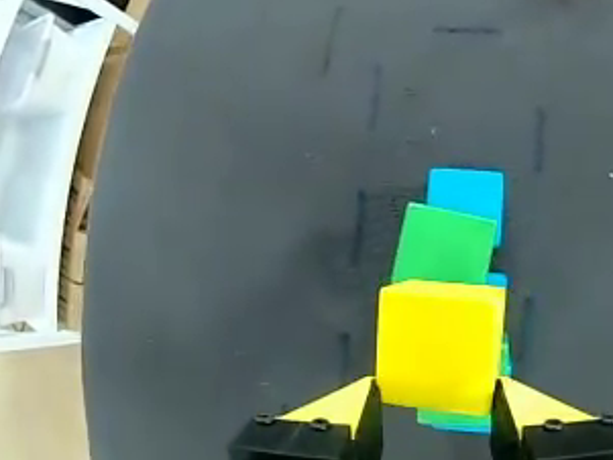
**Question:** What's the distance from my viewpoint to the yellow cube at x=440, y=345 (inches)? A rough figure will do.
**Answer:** 4 in

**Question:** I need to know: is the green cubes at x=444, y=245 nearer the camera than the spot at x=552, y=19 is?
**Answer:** yes

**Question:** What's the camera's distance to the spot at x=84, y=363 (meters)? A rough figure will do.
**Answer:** 0.29 m

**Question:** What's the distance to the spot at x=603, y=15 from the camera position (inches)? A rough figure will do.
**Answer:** 6 in

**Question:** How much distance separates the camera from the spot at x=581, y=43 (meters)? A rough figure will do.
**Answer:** 0.17 m

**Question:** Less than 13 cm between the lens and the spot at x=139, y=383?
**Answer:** no

